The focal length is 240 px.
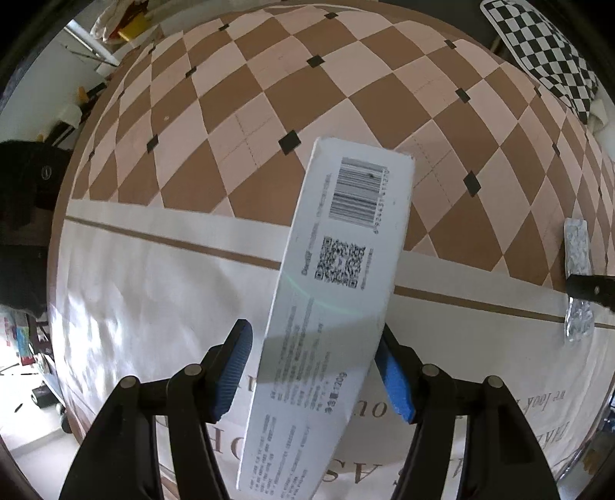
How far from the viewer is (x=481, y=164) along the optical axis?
0.140m

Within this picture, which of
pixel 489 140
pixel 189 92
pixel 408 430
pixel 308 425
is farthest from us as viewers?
pixel 189 92

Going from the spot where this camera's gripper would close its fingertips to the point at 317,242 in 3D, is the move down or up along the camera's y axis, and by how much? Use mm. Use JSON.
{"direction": "up", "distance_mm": 43}

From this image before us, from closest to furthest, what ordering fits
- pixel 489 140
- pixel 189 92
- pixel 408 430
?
pixel 408 430 → pixel 489 140 → pixel 189 92

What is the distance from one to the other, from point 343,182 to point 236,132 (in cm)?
11.8

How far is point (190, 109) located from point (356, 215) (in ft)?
0.641

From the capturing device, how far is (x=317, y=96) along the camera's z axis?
156 millimetres

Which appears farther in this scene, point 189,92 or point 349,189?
point 189,92

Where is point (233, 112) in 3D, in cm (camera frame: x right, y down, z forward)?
(-6.4, -12.6, 16.2)

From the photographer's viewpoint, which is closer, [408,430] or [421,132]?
[408,430]

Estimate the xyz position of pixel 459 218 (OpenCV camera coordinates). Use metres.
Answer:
(0.107, -0.031, 0.140)

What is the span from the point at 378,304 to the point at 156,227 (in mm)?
171

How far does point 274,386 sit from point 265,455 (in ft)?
0.158

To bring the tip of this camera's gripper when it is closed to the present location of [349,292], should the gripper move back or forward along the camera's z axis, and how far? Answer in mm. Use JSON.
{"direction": "back", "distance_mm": 37}

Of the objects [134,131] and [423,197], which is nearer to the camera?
[423,197]

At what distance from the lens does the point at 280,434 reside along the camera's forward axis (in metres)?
0.091

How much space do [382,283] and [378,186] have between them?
0.042 metres

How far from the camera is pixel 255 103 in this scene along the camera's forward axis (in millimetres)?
161

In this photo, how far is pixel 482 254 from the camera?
137mm

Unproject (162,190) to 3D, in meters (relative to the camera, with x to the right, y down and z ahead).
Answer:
(-0.123, -0.060, 0.162)

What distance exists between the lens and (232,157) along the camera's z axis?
157mm

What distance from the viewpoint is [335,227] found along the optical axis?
96 millimetres

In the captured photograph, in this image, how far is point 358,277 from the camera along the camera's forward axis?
0.308 feet

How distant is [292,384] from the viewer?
92mm

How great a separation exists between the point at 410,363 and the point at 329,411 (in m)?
0.043

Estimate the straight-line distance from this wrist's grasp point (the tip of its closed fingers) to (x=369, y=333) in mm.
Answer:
47

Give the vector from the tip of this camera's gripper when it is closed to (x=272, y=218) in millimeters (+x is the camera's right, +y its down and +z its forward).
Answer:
(-24, -63, 21)
